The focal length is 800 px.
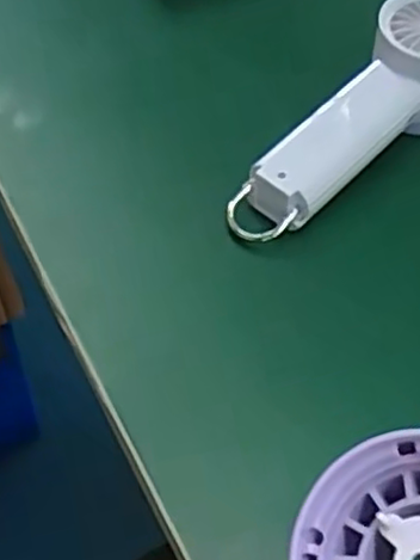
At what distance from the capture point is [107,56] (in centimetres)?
52.6

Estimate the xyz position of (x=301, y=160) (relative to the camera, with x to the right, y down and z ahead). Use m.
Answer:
(0.049, -0.064, 0.427)

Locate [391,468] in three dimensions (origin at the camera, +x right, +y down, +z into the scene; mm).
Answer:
(49, 50, 208)

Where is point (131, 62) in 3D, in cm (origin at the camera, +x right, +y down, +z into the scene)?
(-4.8, -13.7, 51.9)

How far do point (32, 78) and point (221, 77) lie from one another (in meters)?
0.120

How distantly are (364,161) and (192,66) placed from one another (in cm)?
14.2

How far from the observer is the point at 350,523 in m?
0.209

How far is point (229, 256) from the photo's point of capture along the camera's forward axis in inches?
16.53

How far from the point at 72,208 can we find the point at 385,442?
0.278m

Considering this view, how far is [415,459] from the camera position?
205 millimetres

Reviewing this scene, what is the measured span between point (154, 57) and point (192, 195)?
12.8 cm

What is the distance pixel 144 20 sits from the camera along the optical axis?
0.549 metres

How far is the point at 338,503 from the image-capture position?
209 mm

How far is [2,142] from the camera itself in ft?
1.563

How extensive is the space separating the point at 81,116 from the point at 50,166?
45 mm

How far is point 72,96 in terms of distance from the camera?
50.5 cm

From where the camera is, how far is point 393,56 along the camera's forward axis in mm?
456
